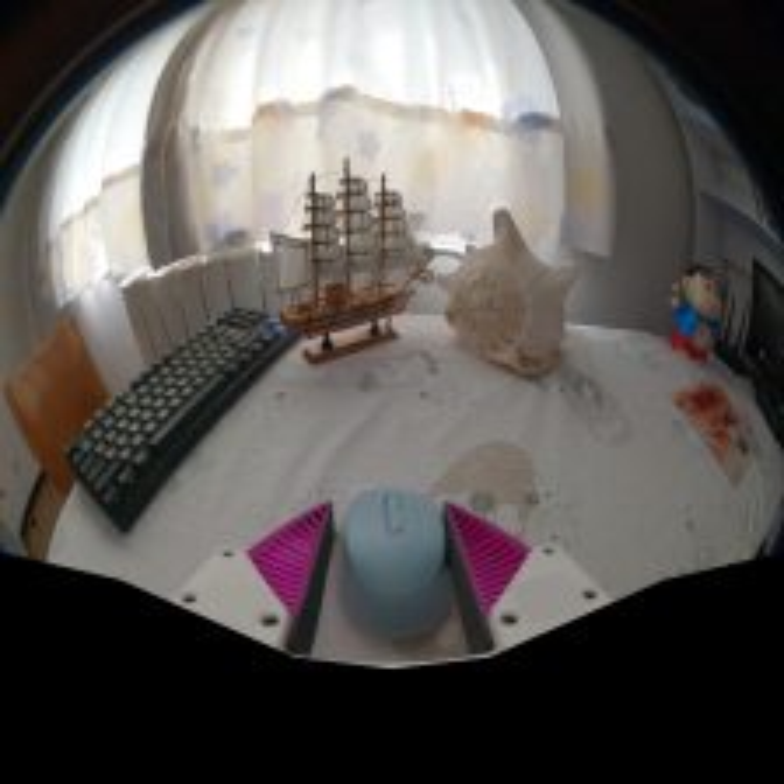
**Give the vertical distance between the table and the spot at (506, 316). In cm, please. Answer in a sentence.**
It's 5.9 cm up.

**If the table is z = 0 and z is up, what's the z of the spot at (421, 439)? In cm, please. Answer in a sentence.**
It's 0.0 cm up.

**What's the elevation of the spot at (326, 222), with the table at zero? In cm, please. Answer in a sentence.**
Its height is 16.3 cm.

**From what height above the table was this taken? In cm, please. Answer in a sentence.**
The camera is at 18.6 cm.

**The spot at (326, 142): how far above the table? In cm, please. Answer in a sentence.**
Its height is 31.8 cm.

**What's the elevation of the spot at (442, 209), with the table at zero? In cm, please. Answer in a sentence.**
It's 16.7 cm up.

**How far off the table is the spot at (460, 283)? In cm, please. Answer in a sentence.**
Its height is 8.2 cm.

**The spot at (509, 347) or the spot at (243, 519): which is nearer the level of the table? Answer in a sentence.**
It's the spot at (243, 519).

